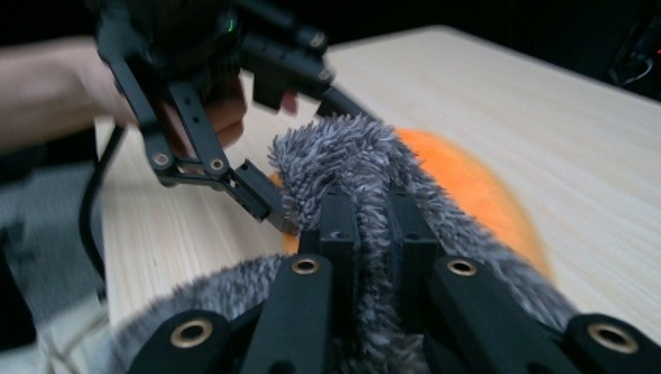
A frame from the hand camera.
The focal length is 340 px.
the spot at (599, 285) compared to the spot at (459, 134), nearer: The spot at (599, 285)
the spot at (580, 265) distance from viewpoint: 23.5 centimetres
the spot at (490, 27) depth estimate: 132.0 centimetres
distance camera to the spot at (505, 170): 31.8 centimetres
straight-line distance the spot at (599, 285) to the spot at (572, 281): 1.6 centimetres
